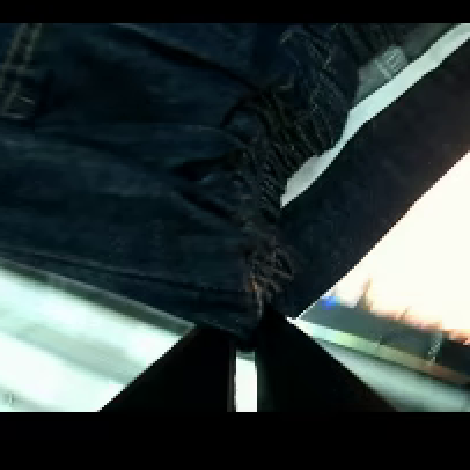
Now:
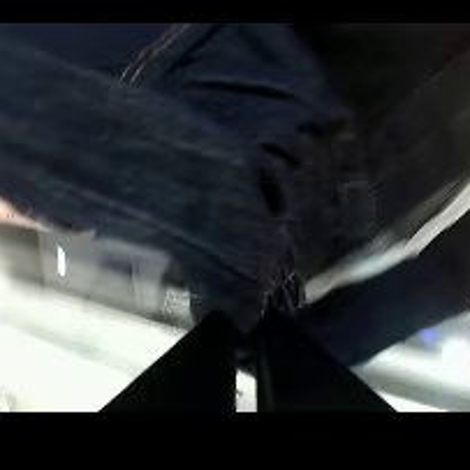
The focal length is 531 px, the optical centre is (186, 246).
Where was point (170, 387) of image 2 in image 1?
on the gripper
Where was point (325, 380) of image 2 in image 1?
on the gripper
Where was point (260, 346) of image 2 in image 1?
on the gripper
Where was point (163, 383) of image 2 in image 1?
on the gripper
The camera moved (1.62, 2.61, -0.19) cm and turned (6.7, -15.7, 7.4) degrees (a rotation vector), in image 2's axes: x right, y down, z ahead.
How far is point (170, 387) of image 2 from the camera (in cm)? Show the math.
Match in image 1: it moves with the camera, so can't triangulate
Depth by eye ~ 10.6 cm
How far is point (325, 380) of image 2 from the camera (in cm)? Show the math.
Match in image 1: it moves with the camera, so can't triangulate
Depth by eye ~ 10.9 cm
